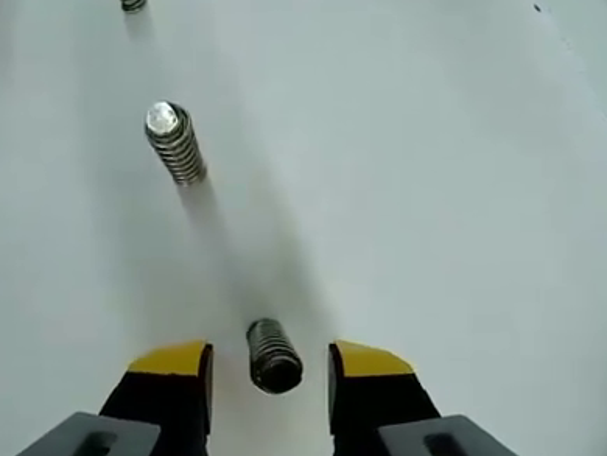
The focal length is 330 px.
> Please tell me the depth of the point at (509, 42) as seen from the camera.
Approx. 20.8 centimeters.
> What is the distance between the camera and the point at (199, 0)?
Approx. 15.8 centimeters.
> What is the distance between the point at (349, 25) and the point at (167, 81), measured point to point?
Approx. 11.4 centimeters.
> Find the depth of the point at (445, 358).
Approx. 15.6 centimeters.
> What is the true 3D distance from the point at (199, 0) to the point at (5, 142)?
Approx. 14.5 centimeters.
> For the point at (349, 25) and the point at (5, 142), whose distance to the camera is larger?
The point at (349, 25).
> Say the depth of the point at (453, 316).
Approx. 16.0 centimeters.
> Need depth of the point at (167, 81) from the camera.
Approx. 14.7 centimeters.
